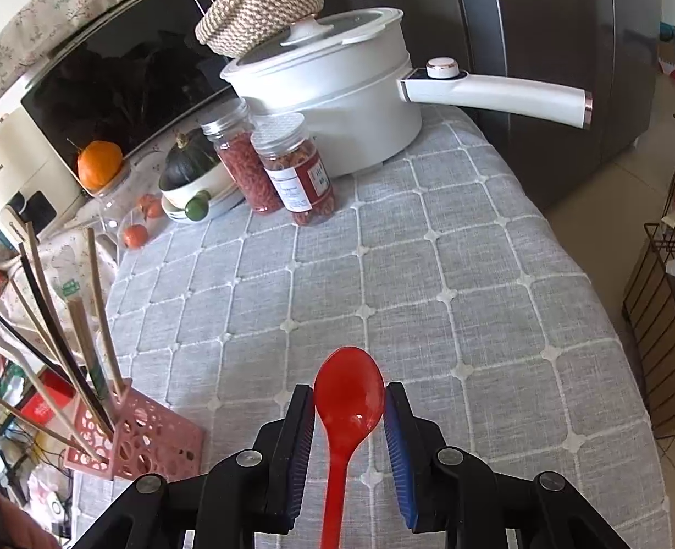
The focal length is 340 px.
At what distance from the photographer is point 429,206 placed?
34.1cm

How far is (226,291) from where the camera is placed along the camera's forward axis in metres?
0.36

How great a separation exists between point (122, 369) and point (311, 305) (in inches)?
10.07

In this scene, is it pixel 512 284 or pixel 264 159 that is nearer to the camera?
pixel 512 284

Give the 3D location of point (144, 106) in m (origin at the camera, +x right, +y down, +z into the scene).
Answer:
(-0.328, -0.294, 0.459)

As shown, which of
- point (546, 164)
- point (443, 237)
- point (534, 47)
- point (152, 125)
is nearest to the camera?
point (443, 237)

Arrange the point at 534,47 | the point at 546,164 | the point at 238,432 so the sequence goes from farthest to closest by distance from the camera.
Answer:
the point at 546,164, the point at 534,47, the point at 238,432

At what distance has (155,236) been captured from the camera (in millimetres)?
495

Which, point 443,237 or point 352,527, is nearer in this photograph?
point 352,527

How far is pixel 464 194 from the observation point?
33.5 centimetres

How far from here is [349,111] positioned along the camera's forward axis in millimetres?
335

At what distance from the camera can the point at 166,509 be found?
57 mm

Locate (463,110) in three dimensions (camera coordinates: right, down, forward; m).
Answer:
(0.198, -0.269, 0.473)

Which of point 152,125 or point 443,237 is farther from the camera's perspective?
point 152,125

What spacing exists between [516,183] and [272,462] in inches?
14.02

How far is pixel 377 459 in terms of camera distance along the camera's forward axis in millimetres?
208

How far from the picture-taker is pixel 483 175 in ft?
1.11

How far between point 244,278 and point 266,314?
0.06m

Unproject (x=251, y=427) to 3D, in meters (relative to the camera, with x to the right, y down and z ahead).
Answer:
(-0.073, 0.125, 0.254)

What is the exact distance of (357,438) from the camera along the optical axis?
10.6cm

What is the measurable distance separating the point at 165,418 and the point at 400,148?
0.38m

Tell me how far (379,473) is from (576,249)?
623 millimetres

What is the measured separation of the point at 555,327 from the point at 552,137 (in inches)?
17.90
